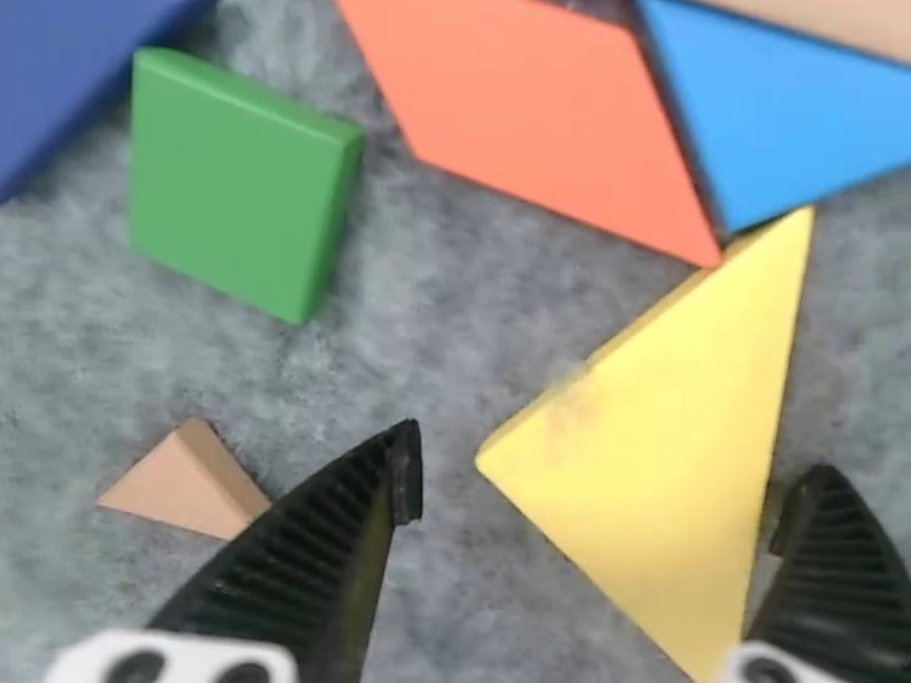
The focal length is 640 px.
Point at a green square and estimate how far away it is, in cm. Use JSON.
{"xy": [235, 177], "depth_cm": 10.6}
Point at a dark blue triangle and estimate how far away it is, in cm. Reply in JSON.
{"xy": [57, 59], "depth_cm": 10.5}
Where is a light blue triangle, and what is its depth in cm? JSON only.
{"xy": [769, 115], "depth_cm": 8.6}
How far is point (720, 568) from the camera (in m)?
0.120
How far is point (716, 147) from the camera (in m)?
0.089
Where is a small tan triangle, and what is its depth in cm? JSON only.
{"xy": [187, 485], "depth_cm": 14.0}
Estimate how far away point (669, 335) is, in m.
0.103
